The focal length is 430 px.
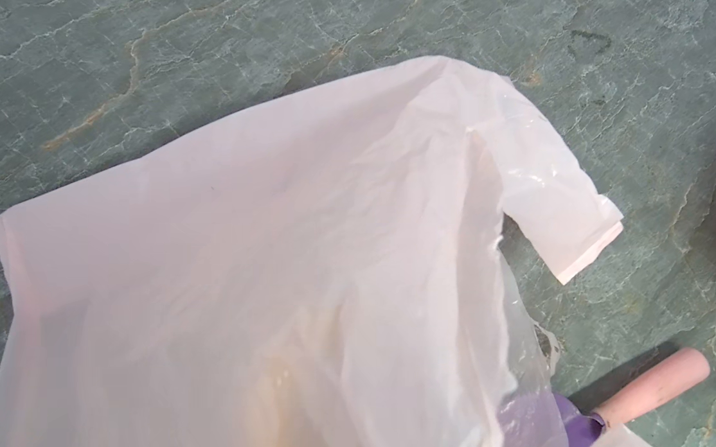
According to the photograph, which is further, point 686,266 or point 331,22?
point 331,22

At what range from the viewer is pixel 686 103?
1.287 ft

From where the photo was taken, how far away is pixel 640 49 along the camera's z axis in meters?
0.41

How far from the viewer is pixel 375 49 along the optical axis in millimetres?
403

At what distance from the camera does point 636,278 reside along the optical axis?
1.077 ft

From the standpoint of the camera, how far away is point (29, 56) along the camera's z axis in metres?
0.40

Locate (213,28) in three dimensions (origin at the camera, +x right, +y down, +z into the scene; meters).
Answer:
(-0.118, -0.151, 0.409)

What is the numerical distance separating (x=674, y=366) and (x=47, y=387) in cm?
42.7

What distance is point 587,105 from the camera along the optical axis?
388mm

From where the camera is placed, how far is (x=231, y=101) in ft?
1.25

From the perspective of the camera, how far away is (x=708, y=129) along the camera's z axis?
1.255 ft

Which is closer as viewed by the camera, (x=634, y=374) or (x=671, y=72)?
(x=634, y=374)

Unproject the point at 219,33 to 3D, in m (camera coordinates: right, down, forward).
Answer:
(-0.112, -0.147, 0.407)

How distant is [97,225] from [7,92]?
134 mm

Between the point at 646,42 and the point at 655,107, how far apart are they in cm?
7.1

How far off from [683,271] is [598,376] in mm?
121

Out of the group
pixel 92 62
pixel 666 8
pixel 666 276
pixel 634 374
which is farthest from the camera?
pixel 666 8
